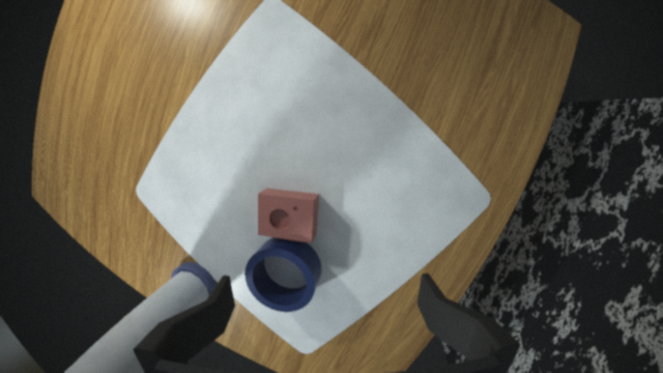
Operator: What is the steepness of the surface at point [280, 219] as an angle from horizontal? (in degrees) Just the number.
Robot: 1
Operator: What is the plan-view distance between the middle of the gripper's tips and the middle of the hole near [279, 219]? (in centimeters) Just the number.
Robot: 10
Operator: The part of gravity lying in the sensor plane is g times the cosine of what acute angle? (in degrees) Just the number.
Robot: 75
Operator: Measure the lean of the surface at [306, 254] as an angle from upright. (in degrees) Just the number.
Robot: 0
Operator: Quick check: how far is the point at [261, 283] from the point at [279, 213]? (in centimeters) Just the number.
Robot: 11
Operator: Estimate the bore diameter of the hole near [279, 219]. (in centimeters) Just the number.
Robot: 3
